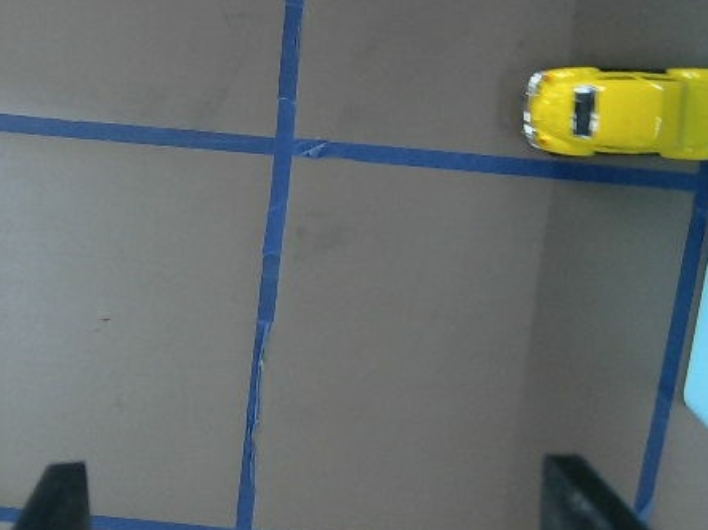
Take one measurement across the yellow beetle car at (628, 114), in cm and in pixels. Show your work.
Real span ≈ 4.3 cm
Endpoints: (628, 152), (629, 70)
Apparent span = √((629 - 628)² + (152 - 70)²) = 82 px
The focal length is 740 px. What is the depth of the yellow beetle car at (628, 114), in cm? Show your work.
Distance = focal length × real span / apparent span = 740 × 4.3 / 82 = 38.8 cm
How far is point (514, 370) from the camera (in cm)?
43.6
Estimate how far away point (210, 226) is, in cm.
42.5
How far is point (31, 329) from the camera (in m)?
0.437
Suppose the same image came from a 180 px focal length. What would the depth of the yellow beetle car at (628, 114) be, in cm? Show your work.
Distance = focal length × real span / apparent span = 180 × 4.3 / 82 = 9.4 cm
